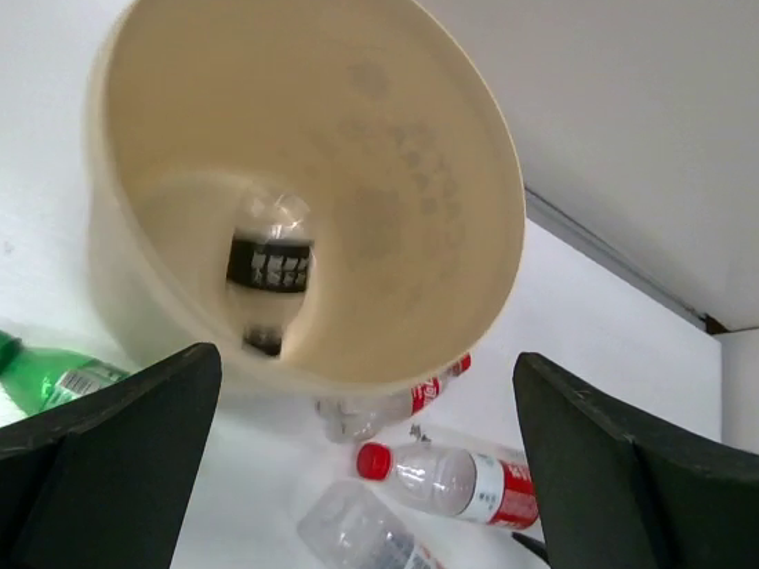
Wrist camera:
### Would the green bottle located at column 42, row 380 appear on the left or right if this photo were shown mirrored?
right

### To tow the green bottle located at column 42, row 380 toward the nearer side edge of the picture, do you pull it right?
no

